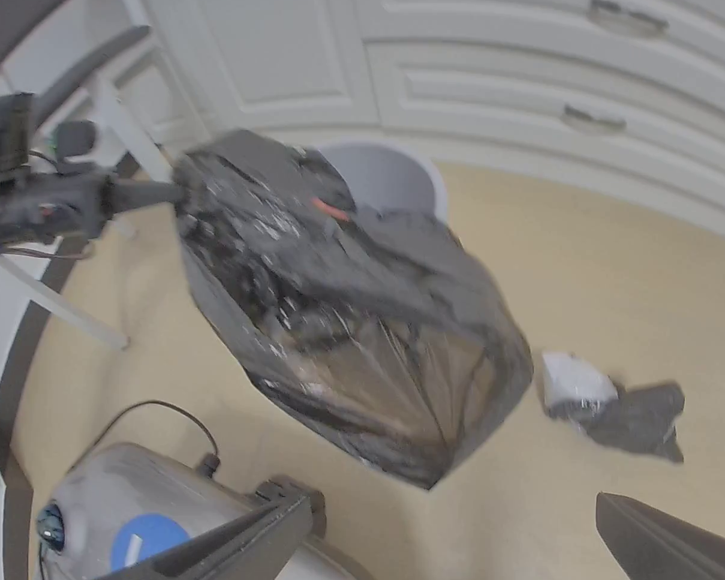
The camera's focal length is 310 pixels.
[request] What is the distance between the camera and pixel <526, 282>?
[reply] Pixel <526, 282> sits about 45.8 centimetres away.
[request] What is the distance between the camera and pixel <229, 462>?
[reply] Pixel <229, 462> sits about 44.1 centimetres away.
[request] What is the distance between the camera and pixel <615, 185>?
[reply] Pixel <615, 185> sits about 48.0 centimetres away.
